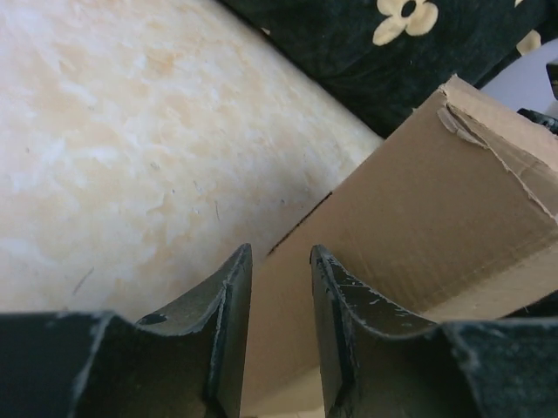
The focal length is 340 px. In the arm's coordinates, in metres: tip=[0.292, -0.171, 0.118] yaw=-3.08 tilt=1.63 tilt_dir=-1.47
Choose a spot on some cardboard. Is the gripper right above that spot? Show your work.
Cardboard: at (442, 221)
Going straight down, the gripper lands at: (182, 336)
Gap right in the image ≈ 0.027 m
Gap up in the image ≈ -0.009 m, ignoring height (the point only appears above the landing spot because of the viewpoint)
Image right, in the arm's axes = (cos(yaw), sin(yaw)) = (cos(-3.08), sin(-3.08)) = (-0.998, -0.062)
Image up, in the arm's axes = (-sin(yaw), cos(yaw)) = (0.062, -0.998)
Move = gap right * image right + gap up * image up = 0.027 * (-0.998, -0.062) + (-0.009) * (0.062, -0.998) = (-0.028, 0.007) m
Target = tip + move = (0.292, -0.171) + (-0.028, 0.007) = (0.264, -0.164) m
Length of the move = sqrt((-0.028)^2 + 0.007^2) = 0.029 m
Lined up (within 0.02 m)? 0.029 >= 0.02, so no
